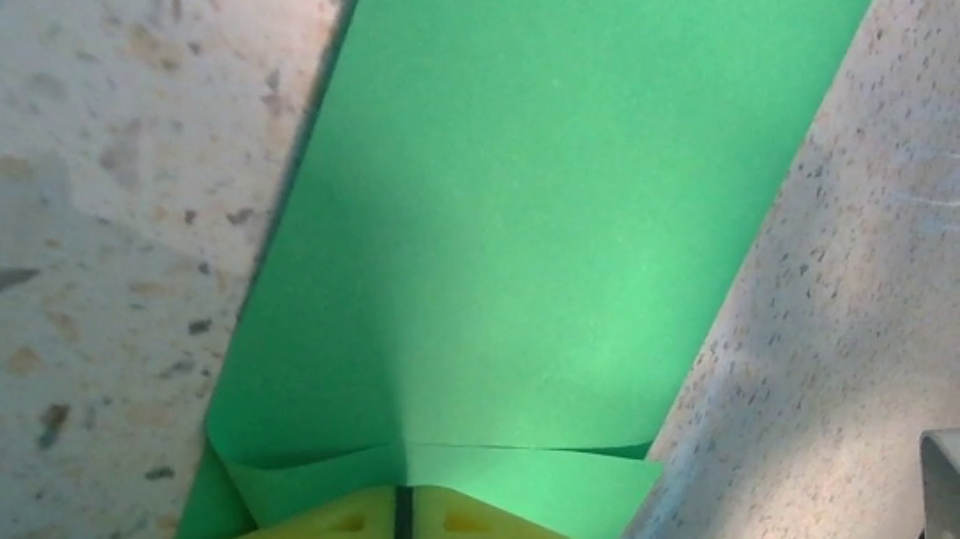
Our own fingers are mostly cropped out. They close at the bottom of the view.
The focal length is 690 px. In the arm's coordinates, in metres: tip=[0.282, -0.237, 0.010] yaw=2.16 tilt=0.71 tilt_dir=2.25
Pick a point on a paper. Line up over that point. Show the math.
Paper: pixel (570, 161)
Going straight down, the gripper lands at: (393, 510)
Offset right in the image ≈ 0.029 m
Offset up in the image ≈ 0.045 m
Image right, in the arm's axes = (cos(yaw), sin(yaw)) = (cos(2.16), sin(2.16)) = (-0.556, 0.831)
Image up, in the arm's axes = (-sin(yaw), cos(yaw)) = (-0.831, -0.556)
Move = offset right × image right + offset up × image up = 0.029 × (-0.556, 0.831) + 0.045 × (-0.831, -0.556) = (-0.054, -0.001) m
Goal = tip + move = (0.282, -0.237) + (-0.054, -0.001) = (0.228, -0.238) m
Length of the move = √((-0.054)² + (-0.001)²) = 0.054 m
Lined up to begin with (within 0.02 m)? 0.054 ≥ 0.02, so no
